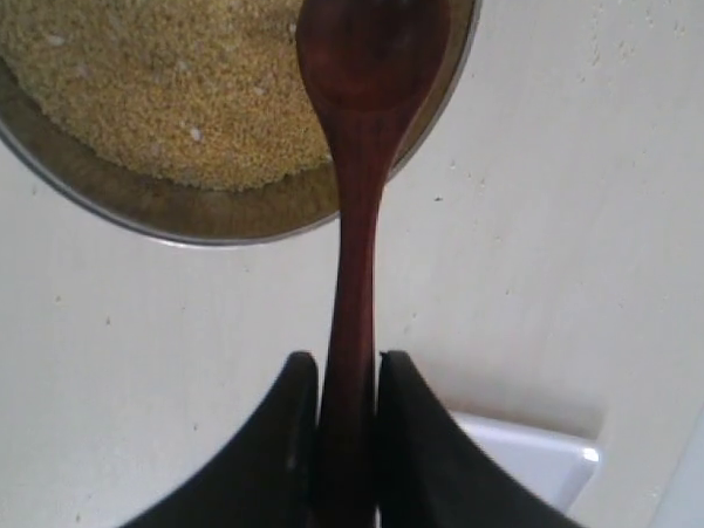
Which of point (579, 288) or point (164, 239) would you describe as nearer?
point (164, 239)

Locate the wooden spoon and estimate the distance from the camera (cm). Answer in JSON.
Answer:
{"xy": [356, 197], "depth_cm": 11.5}

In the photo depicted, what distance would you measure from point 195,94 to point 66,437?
6.41 inches

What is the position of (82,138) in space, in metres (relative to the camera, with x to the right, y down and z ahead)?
(-0.076, -0.035, 0.162)

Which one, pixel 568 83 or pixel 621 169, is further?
pixel 621 169

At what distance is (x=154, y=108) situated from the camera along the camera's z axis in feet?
0.560

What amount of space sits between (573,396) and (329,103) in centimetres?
37.4

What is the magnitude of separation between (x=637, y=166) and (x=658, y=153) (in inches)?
0.67

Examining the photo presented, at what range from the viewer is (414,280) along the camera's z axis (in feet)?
0.995

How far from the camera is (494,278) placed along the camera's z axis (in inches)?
13.04

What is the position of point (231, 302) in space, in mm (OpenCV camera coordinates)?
(-54, 17, 257)

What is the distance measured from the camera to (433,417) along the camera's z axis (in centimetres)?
9.3

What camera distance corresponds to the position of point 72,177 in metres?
0.146

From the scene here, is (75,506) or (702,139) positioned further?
(702,139)

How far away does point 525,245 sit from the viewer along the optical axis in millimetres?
330

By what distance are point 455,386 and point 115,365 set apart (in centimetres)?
20.2

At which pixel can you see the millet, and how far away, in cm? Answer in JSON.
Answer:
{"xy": [155, 91], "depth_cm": 17.0}

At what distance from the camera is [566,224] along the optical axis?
33.9 cm

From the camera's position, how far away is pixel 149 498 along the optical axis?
286mm
